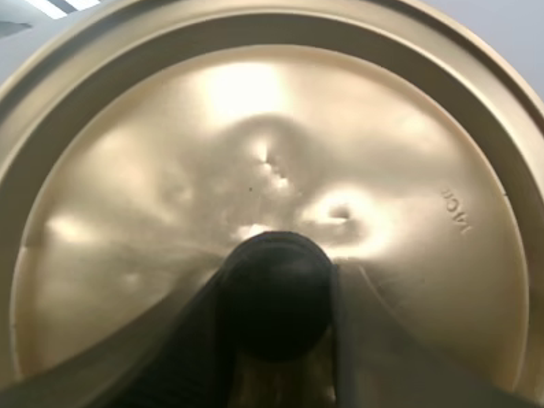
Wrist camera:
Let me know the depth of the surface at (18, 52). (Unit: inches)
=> 14.8 inches
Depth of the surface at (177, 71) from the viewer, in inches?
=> 6.3 inches
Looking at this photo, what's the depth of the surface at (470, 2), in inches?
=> 13.1 inches
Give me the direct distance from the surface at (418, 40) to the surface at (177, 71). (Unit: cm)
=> 7.1 centimetres
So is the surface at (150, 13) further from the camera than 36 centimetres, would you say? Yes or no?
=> no
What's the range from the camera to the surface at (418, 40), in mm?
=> 146 millimetres
